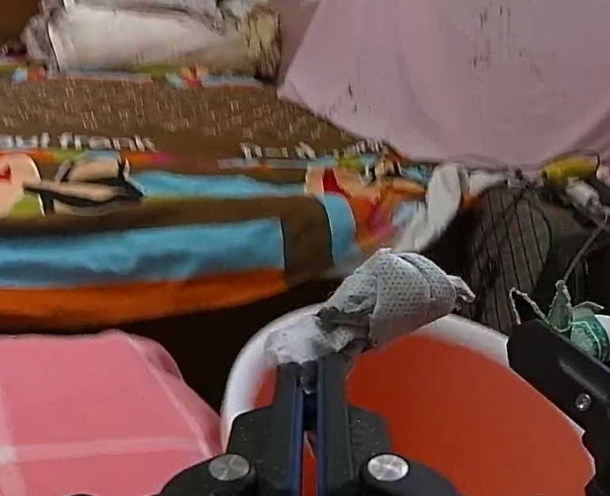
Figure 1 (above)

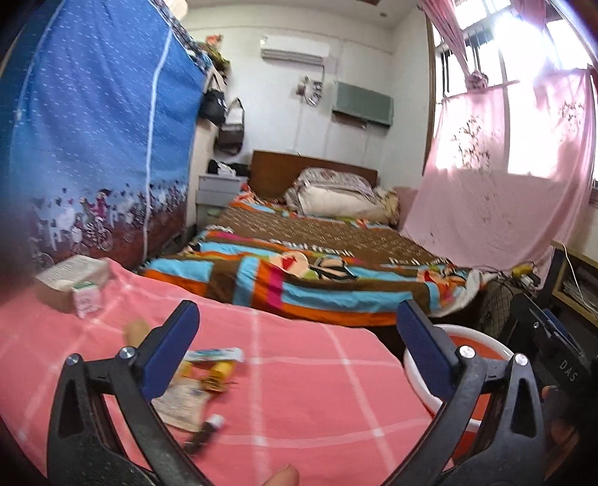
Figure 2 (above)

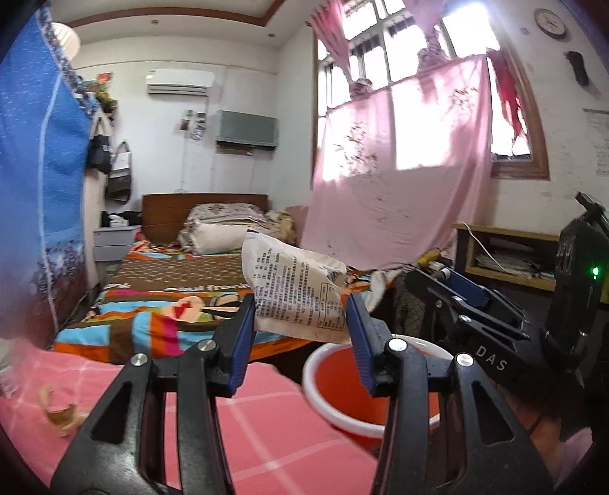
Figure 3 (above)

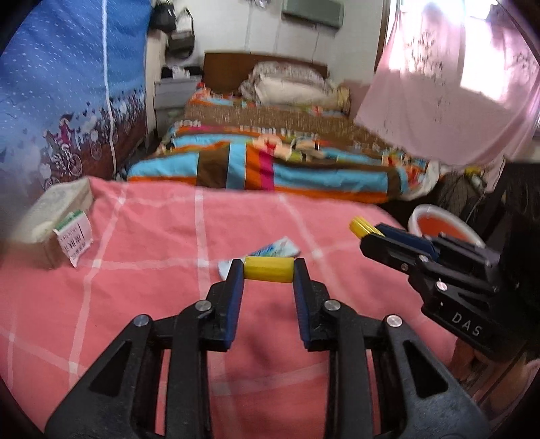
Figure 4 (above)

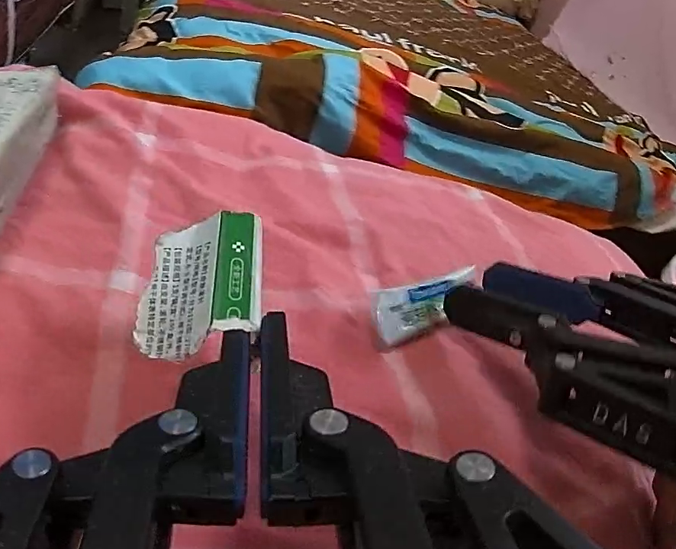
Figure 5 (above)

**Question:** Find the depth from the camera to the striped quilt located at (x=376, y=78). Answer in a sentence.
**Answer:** The camera depth at the striped quilt located at (x=376, y=78) is 527 mm.

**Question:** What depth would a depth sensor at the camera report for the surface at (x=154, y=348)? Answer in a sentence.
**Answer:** Looking through the camera, the surface at (x=154, y=348) is about 116 mm away.

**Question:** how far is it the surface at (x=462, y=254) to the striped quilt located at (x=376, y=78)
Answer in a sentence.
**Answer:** distance from the surface at (x=462, y=254) to the striped quilt located at (x=376, y=78) is roughly 360 mm

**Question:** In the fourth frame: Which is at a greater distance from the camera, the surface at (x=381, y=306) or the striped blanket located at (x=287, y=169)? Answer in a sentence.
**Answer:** Seen from the camera, of the surface at (x=381, y=306) and the striped blanket located at (x=287, y=169) the further one is the striped blanket located at (x=287, y=169).

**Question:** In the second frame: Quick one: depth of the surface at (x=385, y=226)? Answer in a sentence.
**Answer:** From where the picture was taken, the surface at (x=385, y=226) is about 1923 mm away.

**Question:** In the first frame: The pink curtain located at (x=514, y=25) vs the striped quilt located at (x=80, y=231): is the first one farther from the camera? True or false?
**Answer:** true

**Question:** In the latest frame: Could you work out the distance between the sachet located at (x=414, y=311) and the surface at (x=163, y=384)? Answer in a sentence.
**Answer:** Going straight from the sachet located at (x=414, y=311) to the surface at (x=163, y=384) covers 103 mm.

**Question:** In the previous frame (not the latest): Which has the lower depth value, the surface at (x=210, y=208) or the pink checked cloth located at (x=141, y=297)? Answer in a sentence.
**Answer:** Between the surface at (x=210, y=208) and the pink checked cloth located at (x=141, y=297), the one that comes first in depth is the pink checked cloth located at (x=141, y=297).

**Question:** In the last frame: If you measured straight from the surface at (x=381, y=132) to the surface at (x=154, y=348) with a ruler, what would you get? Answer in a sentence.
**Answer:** From the surface at (x=381, y=132) to the surface at (x=154, y=348) it is 459 mm.

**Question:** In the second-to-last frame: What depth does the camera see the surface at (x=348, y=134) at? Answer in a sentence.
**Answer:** The distance between the camera and the surface at (x=348, y=134) comes out to 1144 mm.

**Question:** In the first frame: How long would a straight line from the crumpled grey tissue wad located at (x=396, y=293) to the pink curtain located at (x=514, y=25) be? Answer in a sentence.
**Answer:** The distance from the crumpled grey tissue wad located at (x=396, y=293) to the pink curtain located at (x=514, y=25) is 1202 mm.

